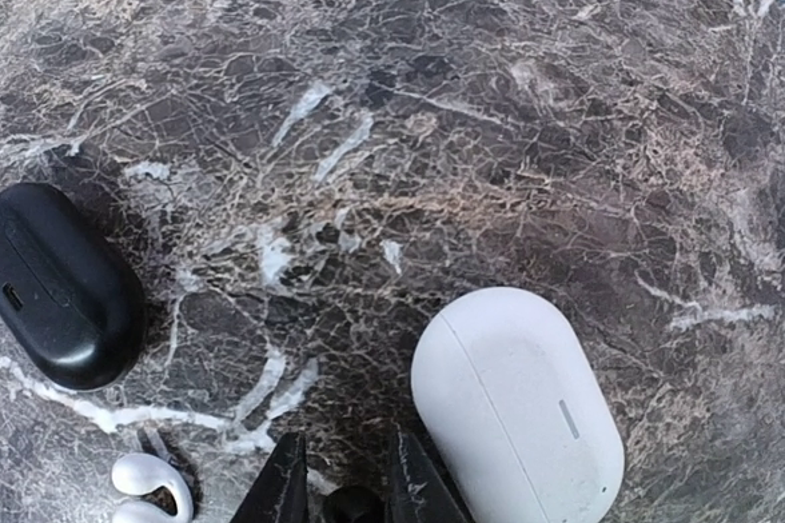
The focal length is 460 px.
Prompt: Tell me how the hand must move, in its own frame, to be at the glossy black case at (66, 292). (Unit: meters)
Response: 0.068 to the left, 0.030 up, 0.017 forward

